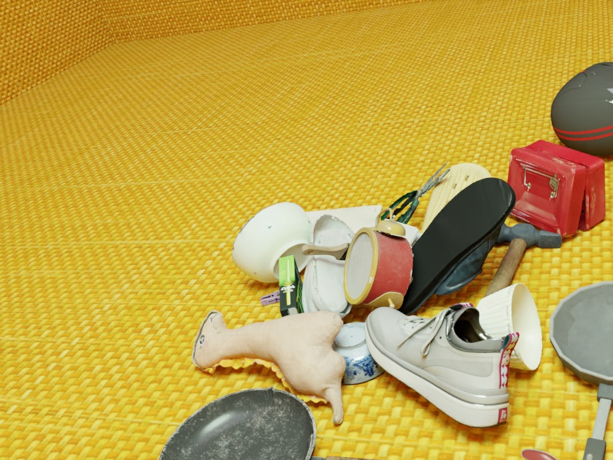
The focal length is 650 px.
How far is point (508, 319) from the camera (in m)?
0.840
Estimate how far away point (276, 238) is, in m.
1.089
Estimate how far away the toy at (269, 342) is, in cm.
92.6
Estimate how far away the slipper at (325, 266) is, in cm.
107.9
